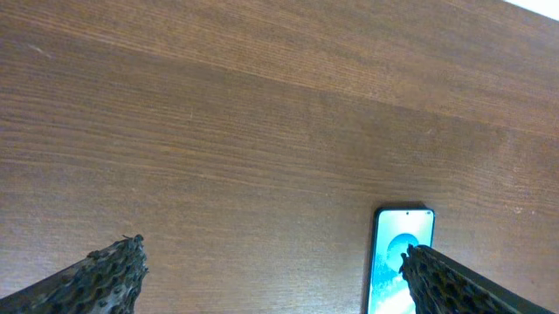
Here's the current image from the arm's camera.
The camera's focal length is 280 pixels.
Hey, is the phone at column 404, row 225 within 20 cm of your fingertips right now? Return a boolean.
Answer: false
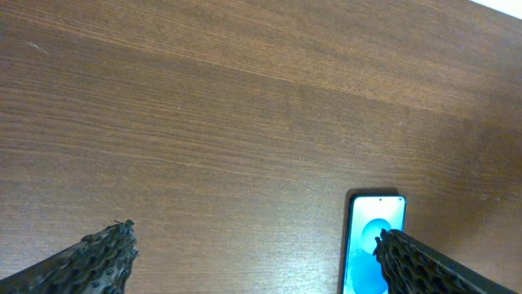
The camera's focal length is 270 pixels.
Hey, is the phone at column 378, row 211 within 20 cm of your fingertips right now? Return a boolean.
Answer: false
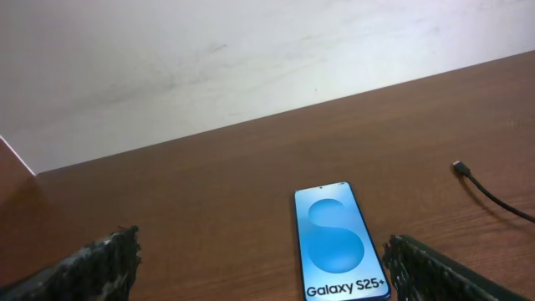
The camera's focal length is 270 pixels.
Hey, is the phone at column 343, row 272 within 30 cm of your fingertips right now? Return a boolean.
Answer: true
